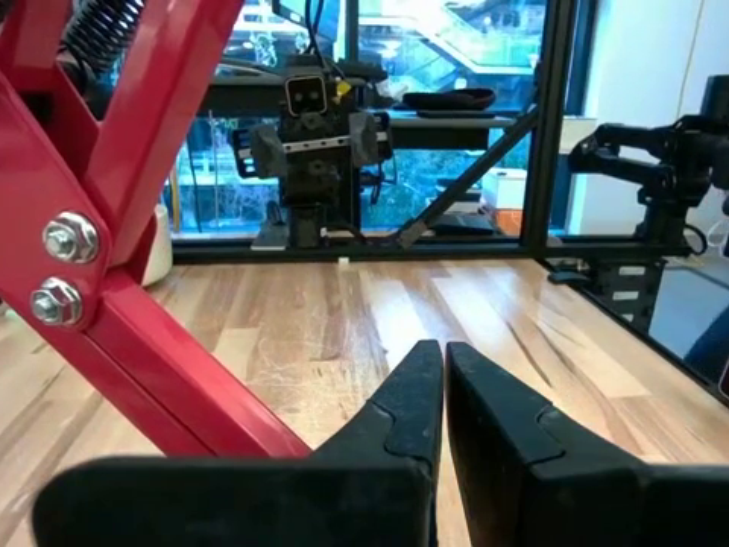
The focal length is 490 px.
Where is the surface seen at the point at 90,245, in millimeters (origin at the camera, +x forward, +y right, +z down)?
(90, -49, -5)

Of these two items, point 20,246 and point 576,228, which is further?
point 576,228

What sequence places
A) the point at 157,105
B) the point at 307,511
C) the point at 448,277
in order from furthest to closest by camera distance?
1. the point at 448,277
2. the point at 157,105
3. the point at 307,511

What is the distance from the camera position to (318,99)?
57.2 centimetres

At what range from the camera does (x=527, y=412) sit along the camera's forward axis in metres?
0.07

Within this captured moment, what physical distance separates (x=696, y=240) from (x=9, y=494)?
37.69 inches

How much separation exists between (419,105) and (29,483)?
1059 mm

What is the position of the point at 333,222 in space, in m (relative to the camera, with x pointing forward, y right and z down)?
(0.789, -0.049, -0.081)

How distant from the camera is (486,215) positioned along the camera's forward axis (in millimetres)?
911

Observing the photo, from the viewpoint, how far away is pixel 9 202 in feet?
0.30

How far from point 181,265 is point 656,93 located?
123.33 inches

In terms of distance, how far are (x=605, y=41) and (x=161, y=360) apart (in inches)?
131.32

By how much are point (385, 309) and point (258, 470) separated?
56.1 centimetres

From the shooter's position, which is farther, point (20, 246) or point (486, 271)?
point (486, 271)

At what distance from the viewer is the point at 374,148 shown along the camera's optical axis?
1.870ft

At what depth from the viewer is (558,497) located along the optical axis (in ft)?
0.16

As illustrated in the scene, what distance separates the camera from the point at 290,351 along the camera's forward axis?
19.61 inches

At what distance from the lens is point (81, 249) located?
0.09m

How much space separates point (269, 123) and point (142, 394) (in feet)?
1.61

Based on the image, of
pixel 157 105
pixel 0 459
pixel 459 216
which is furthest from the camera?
pixel 459 216

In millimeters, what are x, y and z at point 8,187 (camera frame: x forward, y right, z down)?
(92, -65, -16)

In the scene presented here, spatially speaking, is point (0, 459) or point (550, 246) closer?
point (0, 459)

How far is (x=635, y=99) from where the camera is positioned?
2.88 meters
